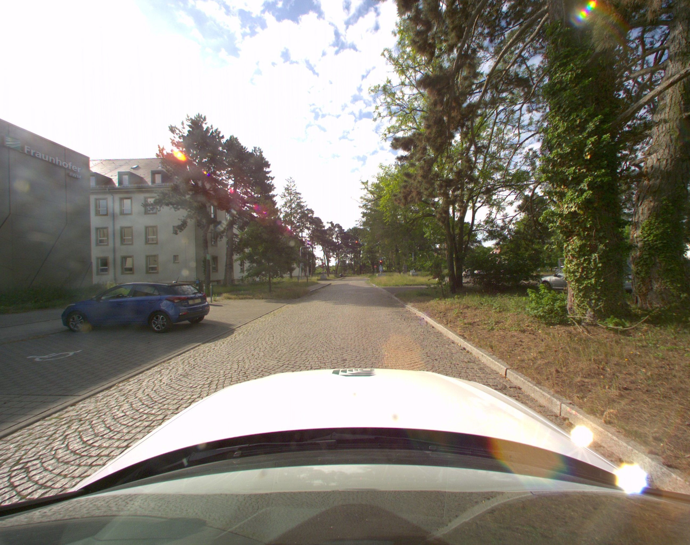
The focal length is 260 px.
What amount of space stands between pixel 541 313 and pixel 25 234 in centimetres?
2462

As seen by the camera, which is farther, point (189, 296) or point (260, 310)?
point (260, 310)

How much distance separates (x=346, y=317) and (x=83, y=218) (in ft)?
69.9

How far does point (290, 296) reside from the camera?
17552 millimetres

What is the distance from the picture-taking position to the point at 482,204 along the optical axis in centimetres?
916

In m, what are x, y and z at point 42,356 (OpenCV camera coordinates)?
(-6.47, 1.77, 5.43)

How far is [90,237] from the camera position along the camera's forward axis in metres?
18.4

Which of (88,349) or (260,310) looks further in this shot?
(260,310)

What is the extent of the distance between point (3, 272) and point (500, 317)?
23.3 metres

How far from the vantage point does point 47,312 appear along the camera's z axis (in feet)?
37.6

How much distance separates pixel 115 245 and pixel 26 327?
28.5 m

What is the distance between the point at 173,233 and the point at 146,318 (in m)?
24.4

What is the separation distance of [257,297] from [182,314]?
9720mm

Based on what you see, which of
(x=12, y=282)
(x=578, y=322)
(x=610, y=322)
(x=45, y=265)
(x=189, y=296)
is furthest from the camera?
(x=45, y=265)

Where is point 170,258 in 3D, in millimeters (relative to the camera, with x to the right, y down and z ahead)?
(-21075, -1467, 30315)

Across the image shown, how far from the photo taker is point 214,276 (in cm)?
3442

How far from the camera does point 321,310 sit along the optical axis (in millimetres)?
10647

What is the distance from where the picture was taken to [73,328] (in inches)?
306

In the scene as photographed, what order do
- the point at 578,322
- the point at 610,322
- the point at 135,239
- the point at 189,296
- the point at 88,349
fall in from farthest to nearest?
the point at 135,239
the point at 189,296
the point at 88,349
the point at 578,322
the point at 610,322

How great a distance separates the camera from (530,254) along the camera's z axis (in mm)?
11863

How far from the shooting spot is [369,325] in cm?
744

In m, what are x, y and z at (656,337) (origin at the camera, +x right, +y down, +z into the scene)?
(4.62, 0.99, 3.89)

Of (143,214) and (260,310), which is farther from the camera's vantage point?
(143,214)
